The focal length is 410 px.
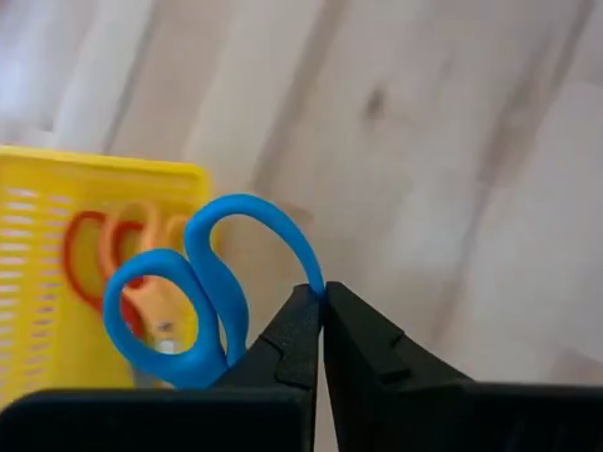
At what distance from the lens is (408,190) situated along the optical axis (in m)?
0.220

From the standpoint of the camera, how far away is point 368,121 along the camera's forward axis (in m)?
0.225

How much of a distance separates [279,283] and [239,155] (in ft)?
0.249

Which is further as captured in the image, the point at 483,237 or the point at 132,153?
the point at 132,153

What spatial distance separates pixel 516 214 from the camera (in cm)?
21.4

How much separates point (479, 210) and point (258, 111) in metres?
0.131

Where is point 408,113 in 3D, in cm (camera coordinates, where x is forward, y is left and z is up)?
(22.3, -5.7, 6.0)

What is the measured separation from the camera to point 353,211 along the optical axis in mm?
222

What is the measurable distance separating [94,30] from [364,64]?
16.8 centimetres

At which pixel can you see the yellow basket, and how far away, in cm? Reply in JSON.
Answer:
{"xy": [10, 289], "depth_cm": 20.2}

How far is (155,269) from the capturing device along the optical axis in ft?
0.393

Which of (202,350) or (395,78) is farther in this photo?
(395,78)

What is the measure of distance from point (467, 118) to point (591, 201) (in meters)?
0.073

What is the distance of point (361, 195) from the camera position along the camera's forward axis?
22.3 centimetres

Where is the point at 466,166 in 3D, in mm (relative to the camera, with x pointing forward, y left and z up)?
(218, -86, 31)

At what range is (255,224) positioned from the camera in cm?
22.8

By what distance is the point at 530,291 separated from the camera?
0.210 meters

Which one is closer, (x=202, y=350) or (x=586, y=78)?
(x=202, y=350)
